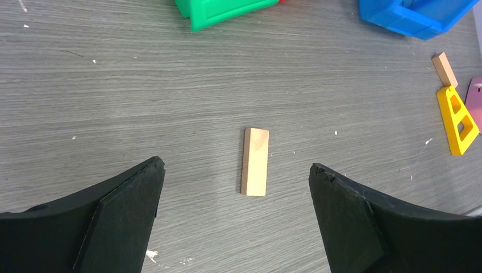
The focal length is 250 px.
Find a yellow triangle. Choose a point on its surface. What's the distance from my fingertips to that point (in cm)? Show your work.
Where the fingertips would meet: pixel (235, 167), depth ≈ 14.9 cm
Yellow triangle: pixel (456, 115), depth ≈ 47.4 cm
Forward = object depth - fingertip depth = 47.4 - 14.9 = 32.5 cm
Right of the fingertips ≈ 42.3 cm
Down from the fingertips ≈ -6.1 cm
Straight-line distance = √(forward² + right² + down²) = √(32.5² + 42.3² + (-6.1)²) = 53.7 cm
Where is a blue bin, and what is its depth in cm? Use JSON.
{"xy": [420, 19], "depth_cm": 38.0}
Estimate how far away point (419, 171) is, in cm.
42.9
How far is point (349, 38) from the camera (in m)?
0.385
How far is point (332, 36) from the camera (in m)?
0.369
